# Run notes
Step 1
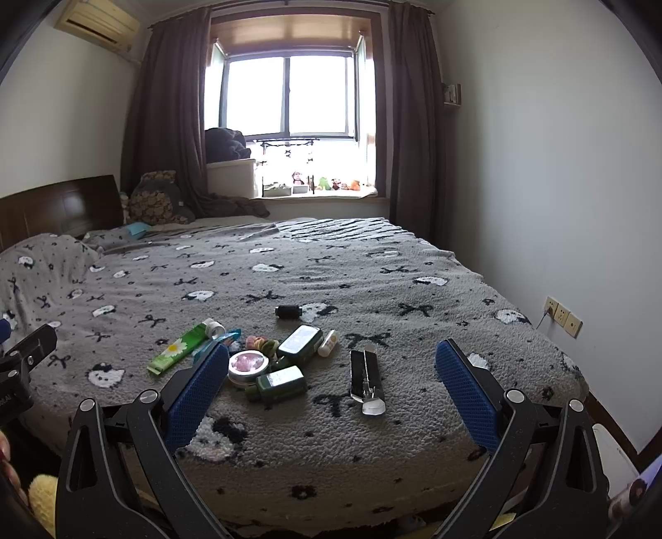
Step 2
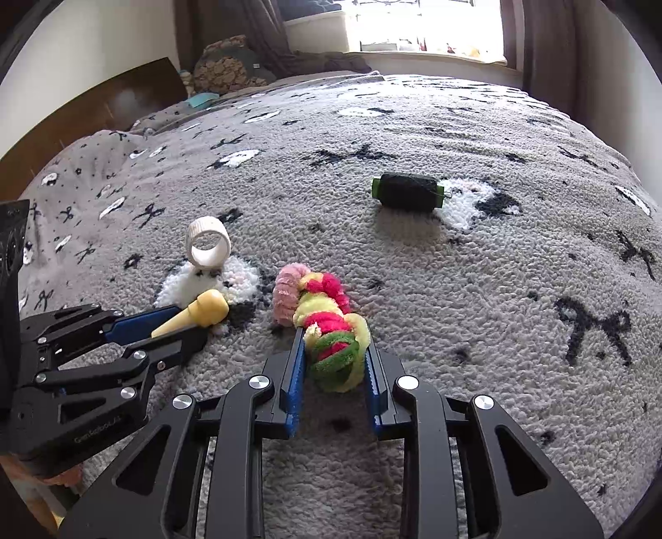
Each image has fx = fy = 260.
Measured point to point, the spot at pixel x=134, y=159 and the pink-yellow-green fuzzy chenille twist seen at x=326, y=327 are 38.8 inches apart.
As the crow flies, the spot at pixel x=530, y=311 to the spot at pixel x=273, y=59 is 67.0 inches.
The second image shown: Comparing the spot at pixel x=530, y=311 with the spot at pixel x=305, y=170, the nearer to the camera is the spot at pixel x=530, y=311.
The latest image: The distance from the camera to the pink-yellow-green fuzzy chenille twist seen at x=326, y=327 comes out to 4.3 inches.
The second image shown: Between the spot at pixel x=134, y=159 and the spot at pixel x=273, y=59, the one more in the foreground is the spot at pixel x=134, y=159.
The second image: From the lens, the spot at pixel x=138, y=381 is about 3.2 inches away.
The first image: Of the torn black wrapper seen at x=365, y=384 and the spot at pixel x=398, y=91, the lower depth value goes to the torn black wrapper seen at x=365, y=384.
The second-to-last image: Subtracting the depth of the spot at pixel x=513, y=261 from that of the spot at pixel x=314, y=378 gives -33.2 inches.
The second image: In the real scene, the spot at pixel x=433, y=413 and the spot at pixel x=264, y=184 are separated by 9.9 inches, point to point.
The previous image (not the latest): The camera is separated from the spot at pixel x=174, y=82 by 49.4 inches.
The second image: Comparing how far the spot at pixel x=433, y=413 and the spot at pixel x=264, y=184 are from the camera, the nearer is the spot at pixel x=433, y=413.
